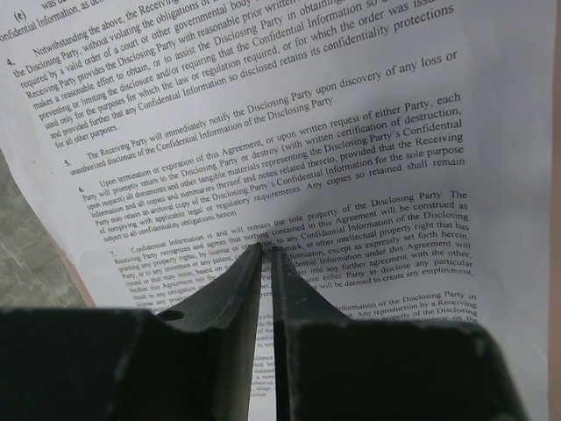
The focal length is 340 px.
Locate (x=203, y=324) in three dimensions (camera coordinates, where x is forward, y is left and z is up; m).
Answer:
(0.068, 0.015, -0.022)

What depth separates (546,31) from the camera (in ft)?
0.34

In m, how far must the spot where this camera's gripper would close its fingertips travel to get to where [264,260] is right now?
0.007

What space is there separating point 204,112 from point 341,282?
0.09 m

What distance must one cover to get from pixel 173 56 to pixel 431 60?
9.1 cm

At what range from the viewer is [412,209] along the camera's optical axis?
0.438 feet

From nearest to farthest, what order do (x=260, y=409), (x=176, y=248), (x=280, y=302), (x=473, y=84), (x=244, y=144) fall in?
(x=280, y=302)
(x=473, y=84)
(x=244, y=144)
(x=176, y=248)
(x=260, y=409)

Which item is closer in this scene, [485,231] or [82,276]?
[485,231]

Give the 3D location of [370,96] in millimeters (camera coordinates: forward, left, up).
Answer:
(120, -32, 41)

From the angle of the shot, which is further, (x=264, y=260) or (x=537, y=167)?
(x=264, y=260)

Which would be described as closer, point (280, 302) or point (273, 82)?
point (280, 302)

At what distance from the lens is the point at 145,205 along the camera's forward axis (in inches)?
6.09

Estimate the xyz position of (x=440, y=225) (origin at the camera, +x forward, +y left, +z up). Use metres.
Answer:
(0.134, -0.063, -0.005)

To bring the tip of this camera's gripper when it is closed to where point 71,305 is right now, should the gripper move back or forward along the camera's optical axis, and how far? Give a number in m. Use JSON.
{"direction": "forward", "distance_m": 0.040}

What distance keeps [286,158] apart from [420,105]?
5.1cm

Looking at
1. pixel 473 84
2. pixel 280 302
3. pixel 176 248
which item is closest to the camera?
pixel 280 302

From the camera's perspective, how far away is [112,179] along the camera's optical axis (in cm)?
15.3

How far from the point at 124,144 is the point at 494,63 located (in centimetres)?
14.1

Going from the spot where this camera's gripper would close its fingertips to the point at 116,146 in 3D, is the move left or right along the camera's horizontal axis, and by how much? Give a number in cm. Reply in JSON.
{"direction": "left", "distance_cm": 6.4}

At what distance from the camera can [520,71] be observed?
0.358ft

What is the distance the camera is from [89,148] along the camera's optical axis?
5.86 inches

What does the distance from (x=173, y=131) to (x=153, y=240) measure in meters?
0.05

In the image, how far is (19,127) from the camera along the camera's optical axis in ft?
0.49

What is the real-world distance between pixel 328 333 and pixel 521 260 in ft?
0.44

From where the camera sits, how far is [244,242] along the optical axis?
0.15 metres

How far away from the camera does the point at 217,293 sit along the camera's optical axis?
9.1cm

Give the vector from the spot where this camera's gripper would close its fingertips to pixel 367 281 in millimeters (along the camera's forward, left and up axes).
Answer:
(1, -45, -13)
